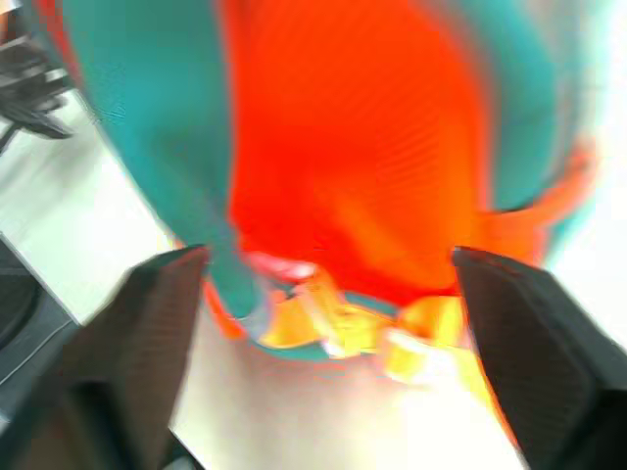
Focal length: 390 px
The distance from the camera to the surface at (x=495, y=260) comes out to 8.6 cm.
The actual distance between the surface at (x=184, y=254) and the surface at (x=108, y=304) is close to 2.4 cm.
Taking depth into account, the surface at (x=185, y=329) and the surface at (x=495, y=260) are 7.1 cm apart.
